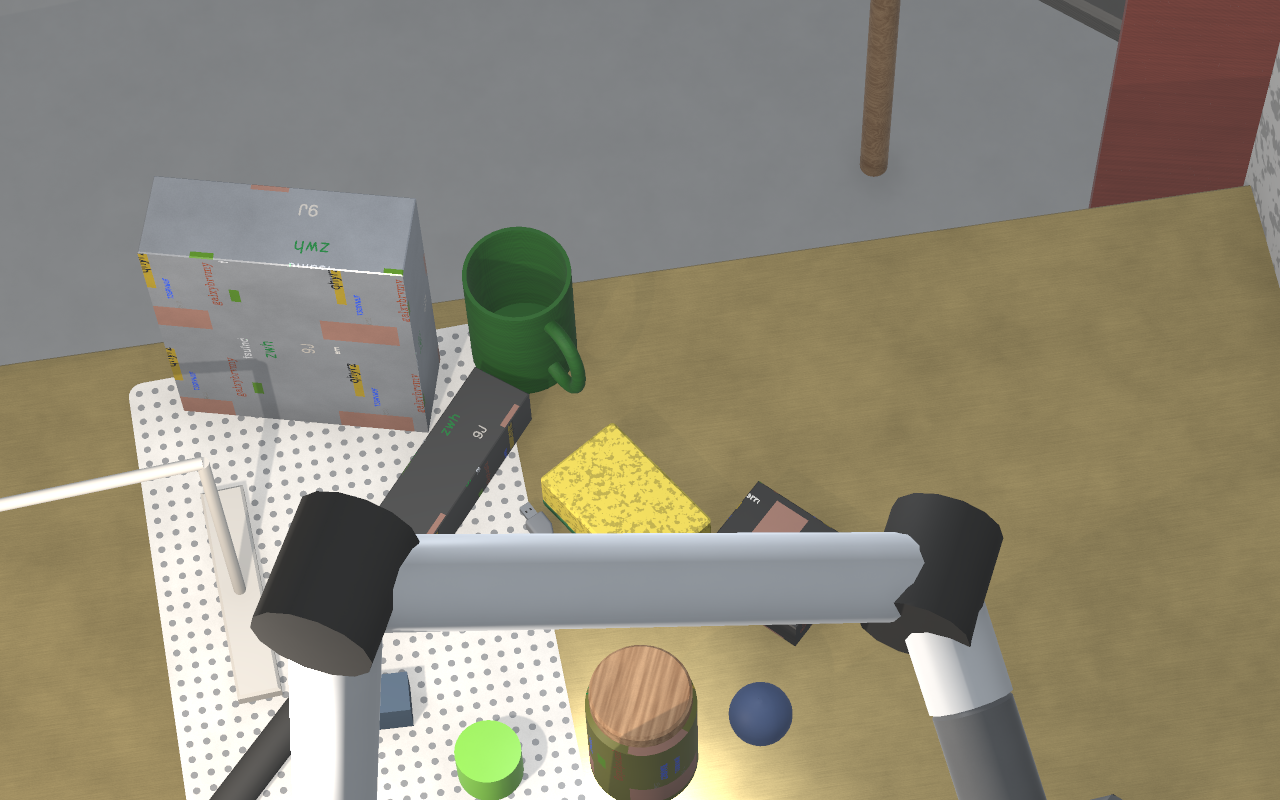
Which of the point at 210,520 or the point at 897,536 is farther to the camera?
the point at 210,520

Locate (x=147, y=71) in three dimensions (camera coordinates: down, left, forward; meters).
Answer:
(-0.336, 0.504, 3.477)

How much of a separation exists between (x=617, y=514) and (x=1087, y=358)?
1.190ft

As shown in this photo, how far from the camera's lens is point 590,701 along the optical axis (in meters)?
2.178

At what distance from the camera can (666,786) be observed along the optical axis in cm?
223.5

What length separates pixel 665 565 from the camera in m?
1.688

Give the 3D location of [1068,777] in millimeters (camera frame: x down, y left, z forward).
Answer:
(252, -286, 2267)

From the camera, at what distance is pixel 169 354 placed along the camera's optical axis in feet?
7.674

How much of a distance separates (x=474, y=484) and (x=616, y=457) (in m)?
0.100

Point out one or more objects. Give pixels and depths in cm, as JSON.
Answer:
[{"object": "sponge", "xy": [618, 491], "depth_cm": 233.4}, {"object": "mug", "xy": [522, 289], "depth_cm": 242.7}]

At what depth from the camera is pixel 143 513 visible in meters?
2.376

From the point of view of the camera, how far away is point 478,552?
64.53 inches

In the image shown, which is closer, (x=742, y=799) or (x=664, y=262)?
(x=742, y=799)

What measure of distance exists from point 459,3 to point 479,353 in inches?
46.54

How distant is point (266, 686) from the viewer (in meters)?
2.297

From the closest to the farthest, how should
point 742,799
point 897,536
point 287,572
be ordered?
point 287,572 < point 897,536 < point 742,799

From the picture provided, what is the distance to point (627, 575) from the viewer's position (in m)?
1.676

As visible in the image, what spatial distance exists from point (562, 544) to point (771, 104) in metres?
1.820
